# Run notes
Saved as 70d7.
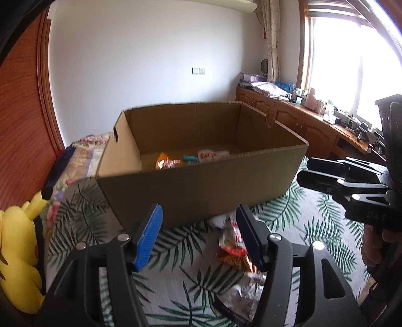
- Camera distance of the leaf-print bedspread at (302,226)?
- It's 21.9 cm away.
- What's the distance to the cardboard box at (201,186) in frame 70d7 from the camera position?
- The depth is 17.6 cm.
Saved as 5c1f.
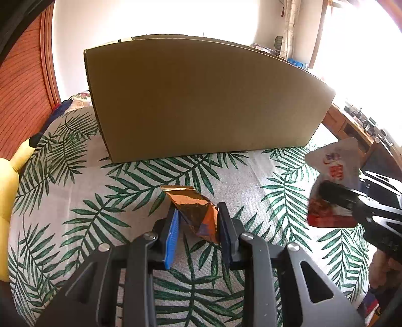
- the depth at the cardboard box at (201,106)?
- It's roughly 12.6 cm from the lens.
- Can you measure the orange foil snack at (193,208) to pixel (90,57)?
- roughly 13.3 cm
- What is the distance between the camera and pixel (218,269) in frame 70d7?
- That's 17.1 cm.
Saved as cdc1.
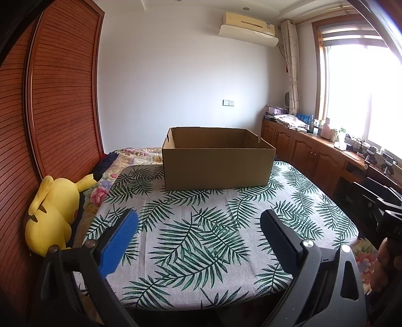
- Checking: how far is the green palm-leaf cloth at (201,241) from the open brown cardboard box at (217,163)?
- Estimated: 19.5 cm.
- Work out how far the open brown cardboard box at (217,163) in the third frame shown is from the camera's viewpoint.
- Estimated at 38.7 cm.
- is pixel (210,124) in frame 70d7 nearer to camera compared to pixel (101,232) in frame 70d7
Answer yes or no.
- No.
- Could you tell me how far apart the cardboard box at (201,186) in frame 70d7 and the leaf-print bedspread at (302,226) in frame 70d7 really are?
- I'd say 20.6 cm.
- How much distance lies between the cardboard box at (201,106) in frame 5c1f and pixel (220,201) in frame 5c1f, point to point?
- Close to 8.8 cm.
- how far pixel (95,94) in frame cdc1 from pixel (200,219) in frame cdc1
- Looks like 124.0 cm.
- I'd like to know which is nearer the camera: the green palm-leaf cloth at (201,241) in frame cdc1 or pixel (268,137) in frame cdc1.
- It looks like the green palm-leaf cloth at (201,241) in frame cdc1 is nearer.
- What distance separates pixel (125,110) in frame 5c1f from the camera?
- 10.9 cm.
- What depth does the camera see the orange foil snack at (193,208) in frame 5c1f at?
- Its depth is about 10.9 cm.
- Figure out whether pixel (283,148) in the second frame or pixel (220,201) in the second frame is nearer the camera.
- Pixel (220,201) in the second frame, by the look of it.
